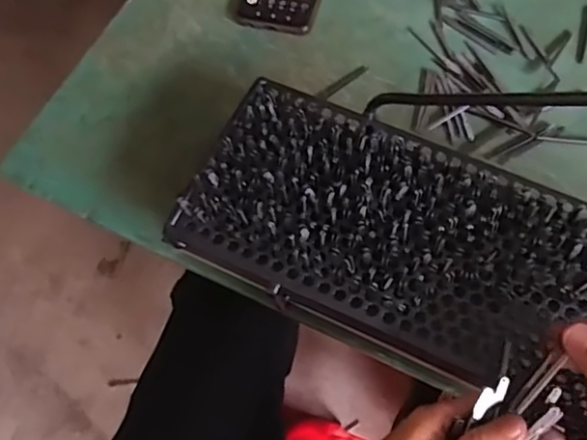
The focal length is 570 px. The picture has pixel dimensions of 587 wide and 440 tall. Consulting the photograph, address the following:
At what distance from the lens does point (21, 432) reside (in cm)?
107.7

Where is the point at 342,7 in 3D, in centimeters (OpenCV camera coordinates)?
(4.9, -21.1, 55.1)

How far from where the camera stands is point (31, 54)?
4.547 ft

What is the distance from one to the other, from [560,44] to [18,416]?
1.050m

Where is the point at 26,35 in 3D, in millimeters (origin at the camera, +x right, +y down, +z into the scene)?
(-611, -431, 1373)

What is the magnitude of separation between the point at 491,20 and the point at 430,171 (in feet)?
0.750

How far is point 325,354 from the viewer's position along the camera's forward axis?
1.013m

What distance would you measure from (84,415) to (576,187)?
0.922 metres

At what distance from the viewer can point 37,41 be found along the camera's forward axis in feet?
4.532

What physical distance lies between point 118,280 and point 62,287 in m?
0.102

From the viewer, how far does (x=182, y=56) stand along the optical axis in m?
0.547

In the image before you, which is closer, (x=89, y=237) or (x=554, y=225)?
(x=554, y=225)

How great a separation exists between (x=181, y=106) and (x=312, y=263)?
22.3cm

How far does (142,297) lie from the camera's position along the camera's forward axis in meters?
1.135

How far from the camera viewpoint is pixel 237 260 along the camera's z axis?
40.1 cm

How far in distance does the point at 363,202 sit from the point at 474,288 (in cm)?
9.3

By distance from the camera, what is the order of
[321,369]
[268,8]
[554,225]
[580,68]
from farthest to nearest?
[321,369] → [268,8] → [580,68] → [554,225]

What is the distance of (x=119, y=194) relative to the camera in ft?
1.656

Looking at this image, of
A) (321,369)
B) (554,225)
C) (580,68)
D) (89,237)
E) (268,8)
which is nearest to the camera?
(554,225)

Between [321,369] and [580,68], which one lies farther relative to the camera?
[321,369]

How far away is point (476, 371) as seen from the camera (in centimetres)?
35.5

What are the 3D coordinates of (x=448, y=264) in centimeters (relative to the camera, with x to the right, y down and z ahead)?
(10.2, 2.9, 36.7)

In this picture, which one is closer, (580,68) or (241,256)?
(241,256)
